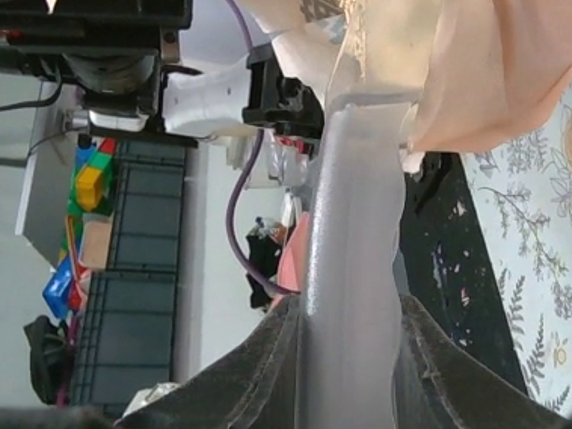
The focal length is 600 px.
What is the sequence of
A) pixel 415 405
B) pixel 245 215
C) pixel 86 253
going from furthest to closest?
1. pixel 245 215
2. pixel 86 253
3. pixel 415 405

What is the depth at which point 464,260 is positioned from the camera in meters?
0.418

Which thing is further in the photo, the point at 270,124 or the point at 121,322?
the point at 121,322

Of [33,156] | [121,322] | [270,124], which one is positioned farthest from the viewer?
[121,322]

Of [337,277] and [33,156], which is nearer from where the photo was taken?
[337,277]

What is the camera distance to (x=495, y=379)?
8.9 cm

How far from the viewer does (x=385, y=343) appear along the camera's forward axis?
4.96 inches

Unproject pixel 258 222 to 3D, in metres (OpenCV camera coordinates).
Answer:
(-0.116, 0.039, 2.687)

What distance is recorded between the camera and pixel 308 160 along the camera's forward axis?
95.5 centimetres

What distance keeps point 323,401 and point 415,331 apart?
0.081ft

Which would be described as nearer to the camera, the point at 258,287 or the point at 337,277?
the point at 337,277

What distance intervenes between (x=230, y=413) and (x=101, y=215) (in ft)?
9.124

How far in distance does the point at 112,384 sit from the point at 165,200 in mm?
892

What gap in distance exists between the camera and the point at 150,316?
2.445 metres

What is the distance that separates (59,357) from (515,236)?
218.4 cm

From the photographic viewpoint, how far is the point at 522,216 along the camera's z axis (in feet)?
1.123

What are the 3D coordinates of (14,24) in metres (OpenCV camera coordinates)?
(-0.125, -0.088, 0.292)

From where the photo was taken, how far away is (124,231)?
8.733 ft

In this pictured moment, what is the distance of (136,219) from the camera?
2.712 meters

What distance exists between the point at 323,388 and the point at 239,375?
0.109ft

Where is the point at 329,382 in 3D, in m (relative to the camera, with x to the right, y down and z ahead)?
(0.009, 0.035, 0.122)

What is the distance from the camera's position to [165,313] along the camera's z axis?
246.6 centimetres

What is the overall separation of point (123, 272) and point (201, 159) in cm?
73.0
